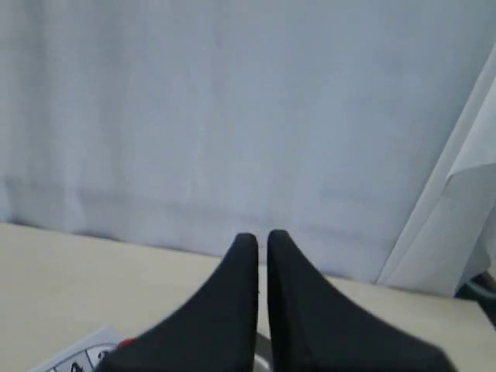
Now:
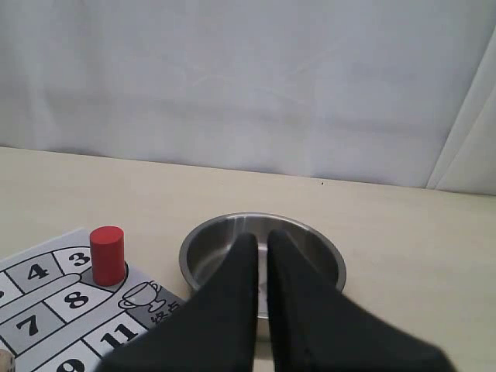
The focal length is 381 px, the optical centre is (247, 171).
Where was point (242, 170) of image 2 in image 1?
hidden
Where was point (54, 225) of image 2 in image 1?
[85, 319]
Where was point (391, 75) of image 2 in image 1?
[352, 200]
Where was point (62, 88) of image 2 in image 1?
[91, 188]
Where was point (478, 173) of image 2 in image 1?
[419, 275]
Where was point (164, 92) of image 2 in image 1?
[173, 197]
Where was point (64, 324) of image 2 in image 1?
out of view
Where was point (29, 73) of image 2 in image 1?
[66, 176]
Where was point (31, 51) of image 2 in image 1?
[69, 161]
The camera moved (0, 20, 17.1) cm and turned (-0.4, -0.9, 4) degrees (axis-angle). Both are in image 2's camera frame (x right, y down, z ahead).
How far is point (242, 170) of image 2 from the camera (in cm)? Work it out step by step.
Same point in image 1: hidden, so can't triangulate
Estimated depth ≈ 72.3 cm
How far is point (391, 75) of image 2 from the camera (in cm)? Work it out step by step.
Same point in image 1: (352, 200)
Lens distortion: small
Without the rotation = (352, 200) rotated by (0.4, 0.9, -4) degrees = (360, 190)
Parallax in y = 190 − 75 = 115 px
Pixels from centre = 190 − 171 = 19 px
Depth = (focal length × move down − pixels from centre × move ahead) / parallax = (381 × 20 − 19 × 17.1) / 115 = (7620 − 324.9) / 115 = 7295.1 / 115 = 63.4 cm
